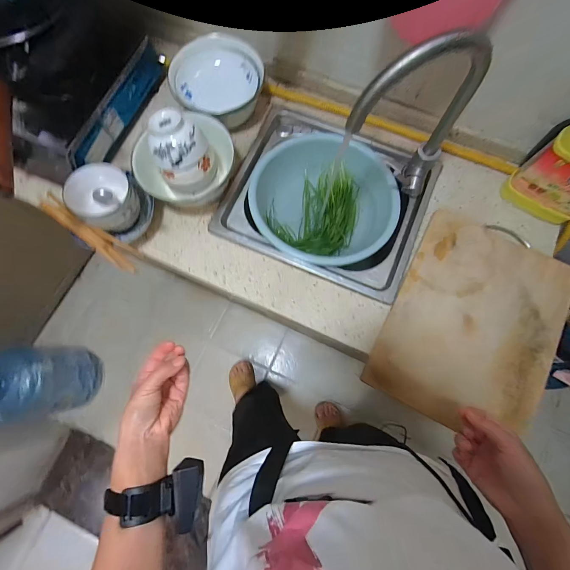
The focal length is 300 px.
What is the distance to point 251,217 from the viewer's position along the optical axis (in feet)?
2.190

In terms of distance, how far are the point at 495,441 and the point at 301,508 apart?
24.4 centimetres

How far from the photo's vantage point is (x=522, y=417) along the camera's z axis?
552 mm

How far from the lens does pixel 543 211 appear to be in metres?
0.628

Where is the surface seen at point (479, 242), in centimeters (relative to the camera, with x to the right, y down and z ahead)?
(39.9, -8.7, 62.5)

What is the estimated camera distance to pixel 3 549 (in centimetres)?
121.0

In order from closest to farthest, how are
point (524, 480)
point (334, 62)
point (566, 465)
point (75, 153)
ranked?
point (524, 480), point (75, 153), point (334, 62), point (566, 465)

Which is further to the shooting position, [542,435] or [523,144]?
[542,435]

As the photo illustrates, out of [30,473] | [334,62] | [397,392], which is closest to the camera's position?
[397,392]

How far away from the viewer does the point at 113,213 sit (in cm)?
57.4

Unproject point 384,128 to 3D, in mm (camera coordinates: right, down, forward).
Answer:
(240, -378, 737)

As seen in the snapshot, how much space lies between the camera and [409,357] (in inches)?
22.43

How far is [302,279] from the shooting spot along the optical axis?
633 millimetres

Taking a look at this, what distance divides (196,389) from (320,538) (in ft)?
4.228

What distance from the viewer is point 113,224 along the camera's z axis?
59.1 cm

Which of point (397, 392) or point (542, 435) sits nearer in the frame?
point (397, 392)

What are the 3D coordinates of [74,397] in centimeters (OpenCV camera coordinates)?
(-82.4, 44.1, 119.2)

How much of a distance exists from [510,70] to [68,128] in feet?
3.071

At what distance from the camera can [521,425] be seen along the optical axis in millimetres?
550

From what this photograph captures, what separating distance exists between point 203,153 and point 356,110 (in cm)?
29.7

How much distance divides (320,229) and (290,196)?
135 mm

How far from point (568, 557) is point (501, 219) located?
1.931 feet

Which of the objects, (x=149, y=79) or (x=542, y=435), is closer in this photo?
(x=149, y=79)
